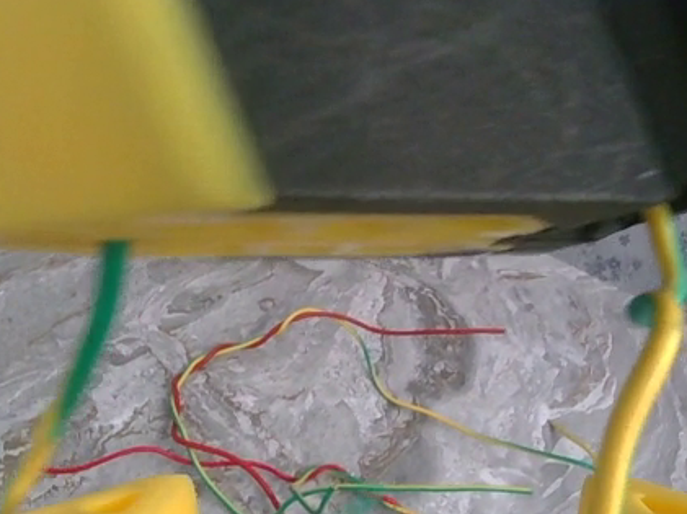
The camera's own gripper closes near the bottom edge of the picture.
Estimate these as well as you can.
the knot located at (292, 485) distance (gripper tips): 28.6 centimeters
